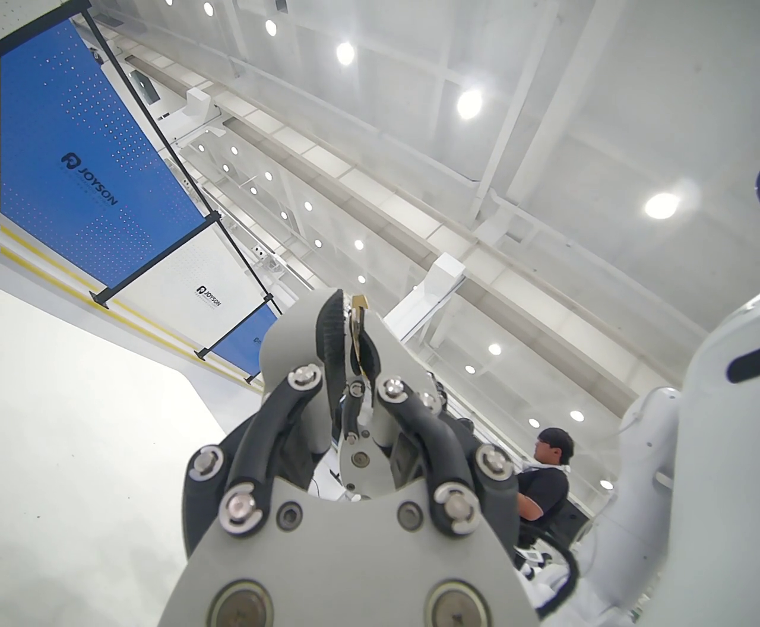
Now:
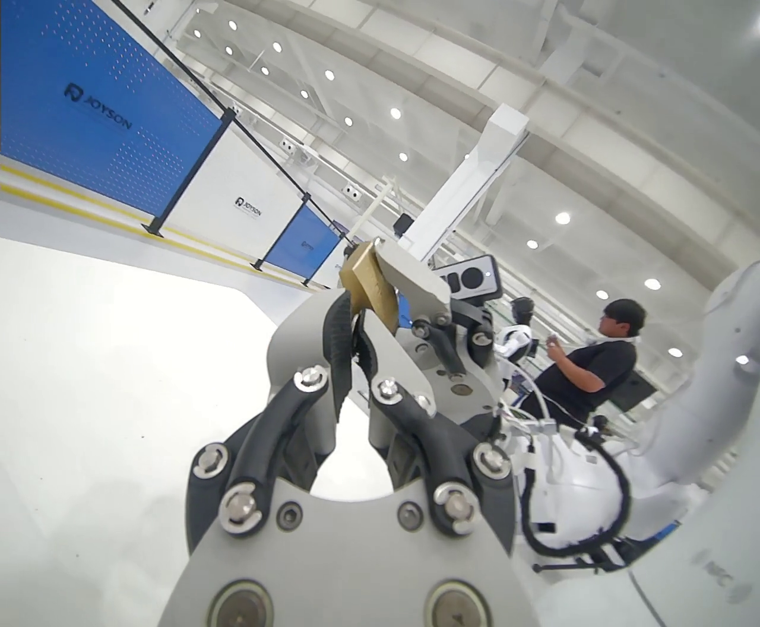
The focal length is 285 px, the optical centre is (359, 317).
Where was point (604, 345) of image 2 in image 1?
[539, 471]
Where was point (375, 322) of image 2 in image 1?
moved
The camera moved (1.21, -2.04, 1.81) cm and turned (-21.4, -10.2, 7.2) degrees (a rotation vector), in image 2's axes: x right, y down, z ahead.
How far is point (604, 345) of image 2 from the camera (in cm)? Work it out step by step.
Same point in image 1: (539, 471)
Lens distortion: too large to triangulate
Estimated depth ~ 156.5 cm
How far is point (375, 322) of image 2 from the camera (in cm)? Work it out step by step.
Same point in image 1: it moved, so can't triangulate
Estimated depth ~ 13.2 cm
